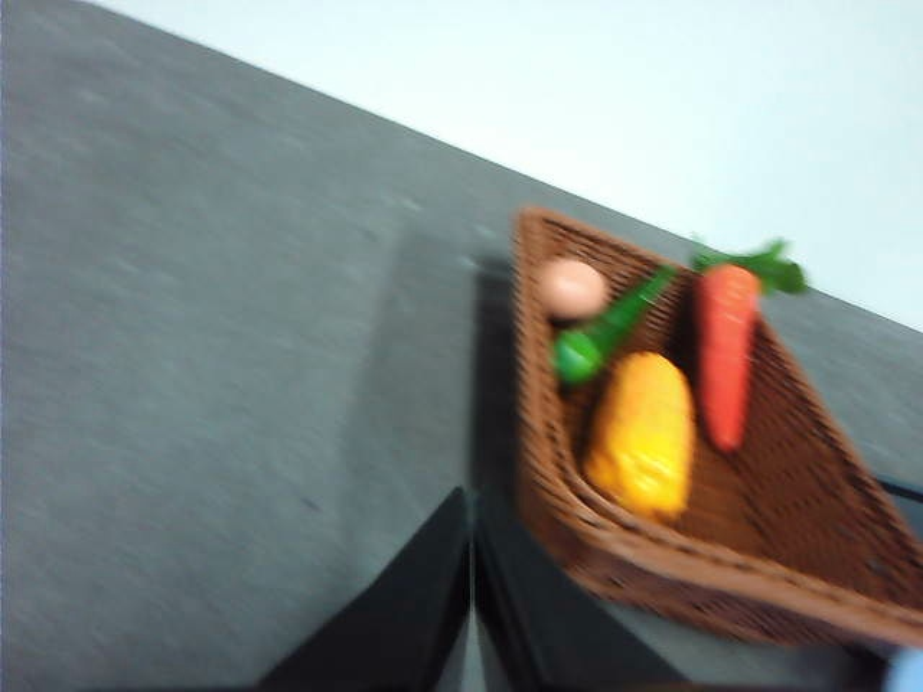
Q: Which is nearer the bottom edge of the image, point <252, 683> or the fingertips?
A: point <252, 683>
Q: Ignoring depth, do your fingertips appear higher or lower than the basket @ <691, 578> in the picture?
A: higher
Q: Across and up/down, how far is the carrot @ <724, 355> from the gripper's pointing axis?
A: right 163 millimeters; down 84 millimeters
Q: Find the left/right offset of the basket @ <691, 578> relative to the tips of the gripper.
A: right 75 millimeters
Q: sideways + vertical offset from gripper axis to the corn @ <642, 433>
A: right 76 millimeters; down 70 millimeters
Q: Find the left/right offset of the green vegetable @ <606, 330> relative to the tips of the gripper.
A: right 82 millimeters
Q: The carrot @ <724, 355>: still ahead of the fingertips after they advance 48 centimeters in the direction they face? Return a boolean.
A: false
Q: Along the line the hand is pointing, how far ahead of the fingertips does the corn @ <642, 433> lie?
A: 160 millimeters
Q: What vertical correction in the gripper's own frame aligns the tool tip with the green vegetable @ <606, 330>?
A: down 62 millimeters
